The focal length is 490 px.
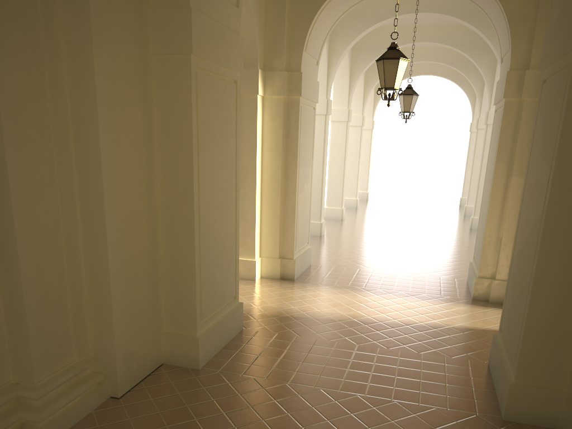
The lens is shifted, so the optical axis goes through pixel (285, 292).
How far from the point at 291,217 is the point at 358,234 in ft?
20.6

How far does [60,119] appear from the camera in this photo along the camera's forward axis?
4441mm

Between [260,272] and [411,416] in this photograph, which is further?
[260,272]

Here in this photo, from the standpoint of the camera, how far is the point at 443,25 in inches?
634

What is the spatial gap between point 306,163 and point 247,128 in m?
1.62

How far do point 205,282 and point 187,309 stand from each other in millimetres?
406

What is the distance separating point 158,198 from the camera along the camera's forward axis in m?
5.63

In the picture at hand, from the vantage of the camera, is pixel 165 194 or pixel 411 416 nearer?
pixel 411 416

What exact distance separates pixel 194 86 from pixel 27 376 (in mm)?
3380

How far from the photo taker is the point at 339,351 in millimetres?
6751

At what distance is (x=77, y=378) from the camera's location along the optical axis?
5.07 meters

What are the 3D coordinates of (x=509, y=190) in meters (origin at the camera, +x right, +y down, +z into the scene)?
(3.95, -1.81, 8.63)

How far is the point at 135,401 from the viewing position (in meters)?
5.28

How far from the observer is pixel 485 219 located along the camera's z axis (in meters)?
9.15

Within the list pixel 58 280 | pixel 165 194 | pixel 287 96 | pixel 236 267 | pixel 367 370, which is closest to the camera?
pixel 58 280

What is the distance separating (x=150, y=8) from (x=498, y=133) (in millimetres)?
6278

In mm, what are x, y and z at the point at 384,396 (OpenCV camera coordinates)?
(1115, 1181, 5565)

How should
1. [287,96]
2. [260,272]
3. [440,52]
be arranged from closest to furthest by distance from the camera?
[287,96]
[260,272]
[440,52]

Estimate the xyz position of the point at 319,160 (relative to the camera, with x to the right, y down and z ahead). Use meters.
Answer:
(1.01, -3.95, 14.57)

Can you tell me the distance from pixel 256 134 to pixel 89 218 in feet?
17.0

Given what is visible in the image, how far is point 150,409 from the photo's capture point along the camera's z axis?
5.12 metres

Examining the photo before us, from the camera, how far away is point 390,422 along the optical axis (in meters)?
5.05

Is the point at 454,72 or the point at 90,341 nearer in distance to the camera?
the point at 90,341
